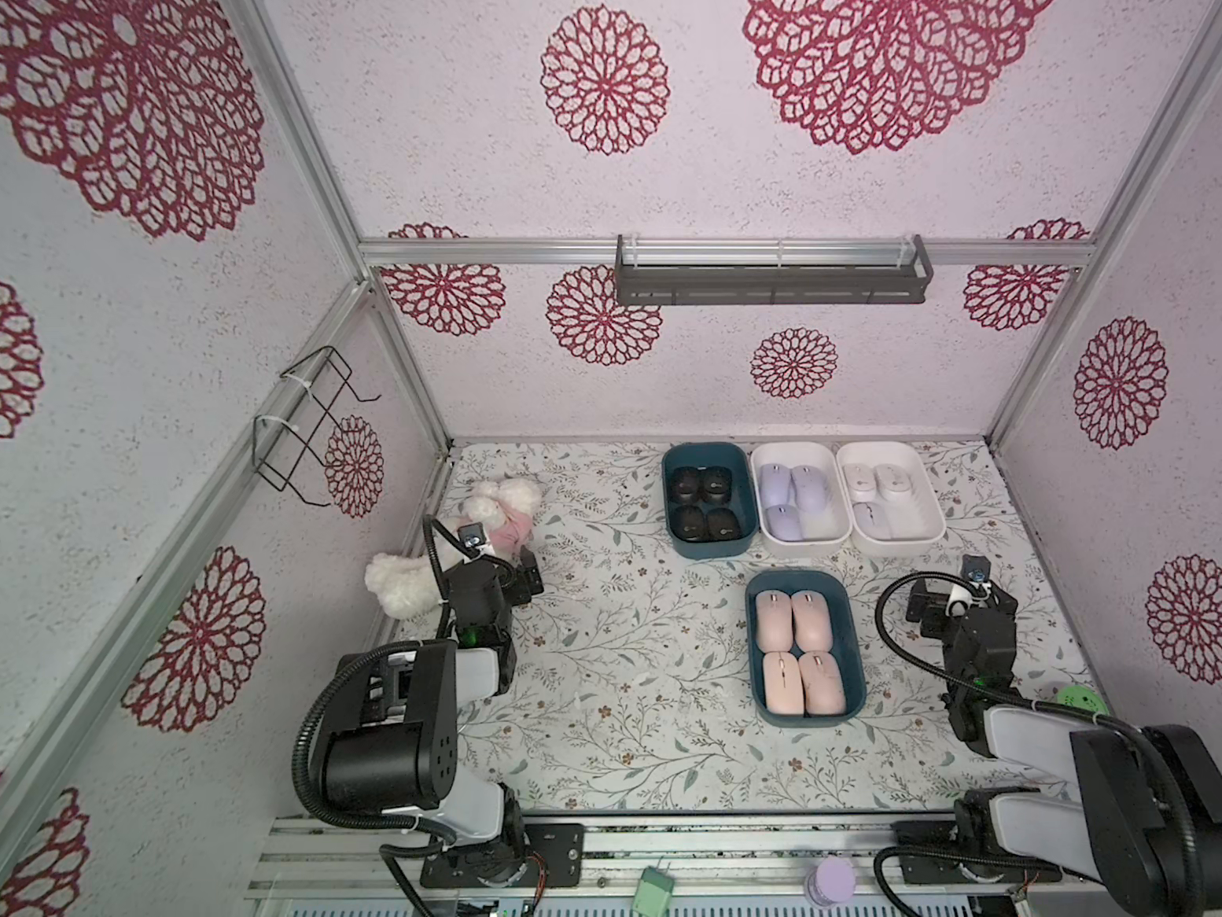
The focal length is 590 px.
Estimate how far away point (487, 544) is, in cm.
82.8
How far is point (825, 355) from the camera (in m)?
1.135
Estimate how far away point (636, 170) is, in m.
0.868
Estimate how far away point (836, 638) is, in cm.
93.9
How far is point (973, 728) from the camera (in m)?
0.679
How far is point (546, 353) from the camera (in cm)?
111.4
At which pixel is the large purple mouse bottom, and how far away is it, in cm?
(812, 485), 112.3 cm
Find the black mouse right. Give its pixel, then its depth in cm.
(682, 482), 113.2 cm
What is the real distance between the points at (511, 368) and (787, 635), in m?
0.721
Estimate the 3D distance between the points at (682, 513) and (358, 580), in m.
0.559
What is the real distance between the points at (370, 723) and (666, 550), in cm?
60.6
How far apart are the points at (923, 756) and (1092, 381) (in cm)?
68.6
